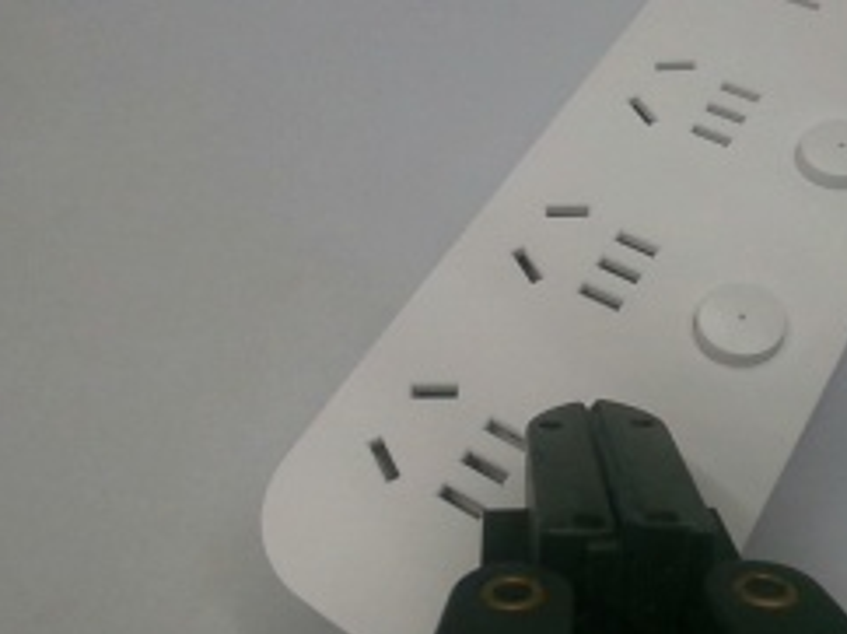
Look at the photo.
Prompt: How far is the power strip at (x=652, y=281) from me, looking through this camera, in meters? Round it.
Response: 0.13 meters

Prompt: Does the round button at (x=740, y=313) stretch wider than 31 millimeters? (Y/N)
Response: N

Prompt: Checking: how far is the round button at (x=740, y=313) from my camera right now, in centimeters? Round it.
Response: 12 centimeters

